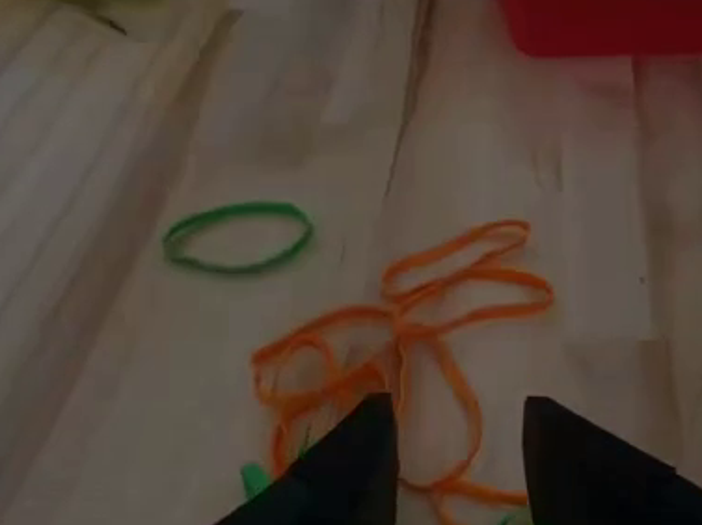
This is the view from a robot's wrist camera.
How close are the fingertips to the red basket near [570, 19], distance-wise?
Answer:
It measures 342 mm.
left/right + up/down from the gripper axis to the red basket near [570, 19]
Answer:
The gripper should go 86 mm right and 106 mm up.
